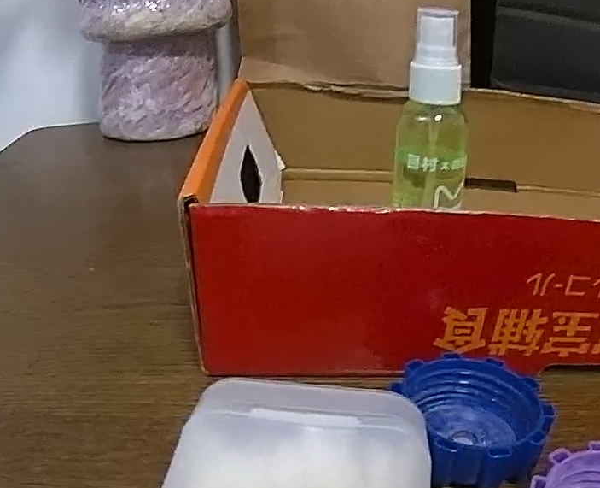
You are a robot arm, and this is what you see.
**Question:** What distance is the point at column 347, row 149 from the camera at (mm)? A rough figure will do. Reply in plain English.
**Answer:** The camera sees the point at column 347, row 149 at a depth of 435mm.

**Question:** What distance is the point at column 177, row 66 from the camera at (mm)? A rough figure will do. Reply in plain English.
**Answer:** The camera sees the point at column 177, row 66 at a depth of 527mm.

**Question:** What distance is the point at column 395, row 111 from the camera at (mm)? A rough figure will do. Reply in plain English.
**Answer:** The camera sees the point at column 395, row 111 at a depth of 424mm.

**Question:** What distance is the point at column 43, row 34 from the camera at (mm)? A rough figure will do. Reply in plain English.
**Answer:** The camera sees the point at column 43, row 34 at a depth of 614mm.

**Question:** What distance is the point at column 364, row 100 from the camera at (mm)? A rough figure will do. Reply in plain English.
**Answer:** The camera sees the point at column 364, row 100 at a depth of 421mm.

